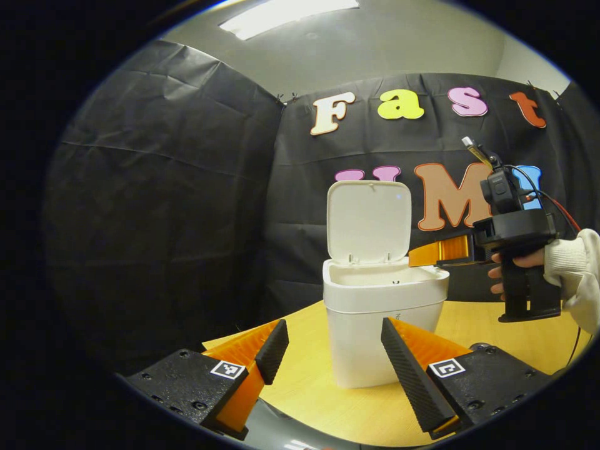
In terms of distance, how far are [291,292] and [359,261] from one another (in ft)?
2.489

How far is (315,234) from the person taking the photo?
97.0 centimetres

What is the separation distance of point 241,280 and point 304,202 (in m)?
0.539

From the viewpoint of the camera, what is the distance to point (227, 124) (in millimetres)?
735

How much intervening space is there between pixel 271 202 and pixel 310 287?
1.889 ft

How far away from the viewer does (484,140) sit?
465 mm

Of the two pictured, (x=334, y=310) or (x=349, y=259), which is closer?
(x=334, y=310)

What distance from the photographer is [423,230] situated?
669 mm

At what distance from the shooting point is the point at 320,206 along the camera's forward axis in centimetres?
94.1

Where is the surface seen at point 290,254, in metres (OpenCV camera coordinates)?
(-0.055, 0.177, 1.054)

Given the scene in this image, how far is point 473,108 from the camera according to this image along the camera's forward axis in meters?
0.460

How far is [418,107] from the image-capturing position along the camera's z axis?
0.637 metres

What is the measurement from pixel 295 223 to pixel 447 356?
3.187 ft

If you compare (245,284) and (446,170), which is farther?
(245,284)

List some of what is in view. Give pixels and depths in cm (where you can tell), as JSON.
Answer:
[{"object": "garbage bin", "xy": [383, 312], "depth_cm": 23.0}, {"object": "wooden worktop", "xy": [322, 387]}, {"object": "pale sleeve", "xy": [589, 275]}]

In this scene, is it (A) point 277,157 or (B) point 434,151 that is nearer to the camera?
(B) point 434,151

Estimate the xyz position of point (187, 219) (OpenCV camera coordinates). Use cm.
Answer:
(-41.9, -2.2, 64.4)

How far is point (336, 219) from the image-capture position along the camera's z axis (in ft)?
1.394
